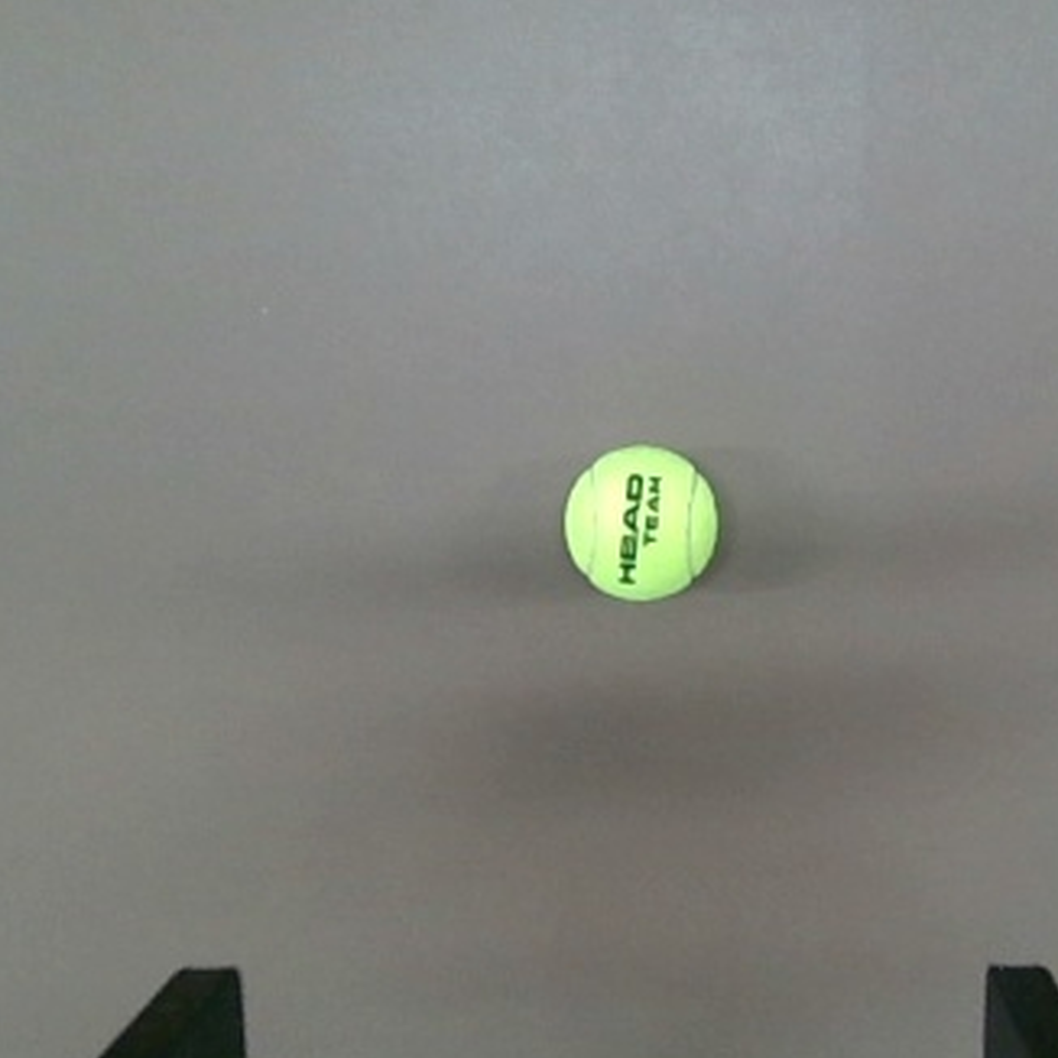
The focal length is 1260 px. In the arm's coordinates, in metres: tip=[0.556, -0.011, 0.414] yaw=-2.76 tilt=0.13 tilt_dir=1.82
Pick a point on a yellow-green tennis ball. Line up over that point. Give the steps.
Yellow-green tennis ball: at (640, 511)
Going straight down, the gripper lands at: (687, 472)
Error right in the picture ≈ -0.019 m
Error up in the picture ≈ -0.013 m
Picture right, in the arm's axes = (cos(yaw), sin(yaw)) = (cos(-2.76), sin(-2.76)) = (-0.928, -0.372)
Picture up, in the arm's axes = (-sin(yaw), cos(yaw)) = (0.372, -0.928)
Move = error right × picture right + error up × picture up = -0.019 × (-0.928, -0.372) + (-0.013) × (0.372, -0.928) = (0.013, 0.019) m
Target = tip + move = (0.556, -0.011) + (0.013, 0.019) = (0.569, 0.008) m
Distance to move = √(0.013² + 0.019²) = 0.023 m
Lined up to begin with (within 0.02 m)? 0.023 ≥ 0.02, so no
